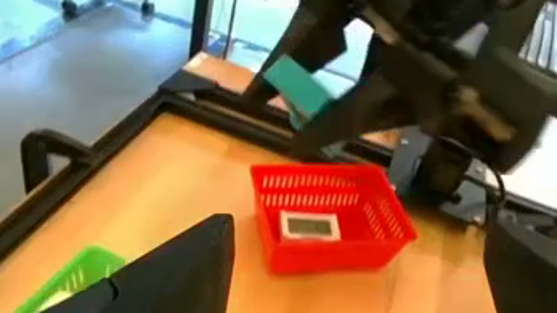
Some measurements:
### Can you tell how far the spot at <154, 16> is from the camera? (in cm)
275.7 cm

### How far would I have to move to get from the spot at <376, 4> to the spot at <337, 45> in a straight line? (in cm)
3.7 cm

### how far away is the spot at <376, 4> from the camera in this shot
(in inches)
10.5 in

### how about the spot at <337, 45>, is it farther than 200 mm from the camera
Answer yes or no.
Yes

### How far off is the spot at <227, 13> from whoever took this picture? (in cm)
254.4 cm

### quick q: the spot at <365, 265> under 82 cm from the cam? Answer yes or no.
Yes

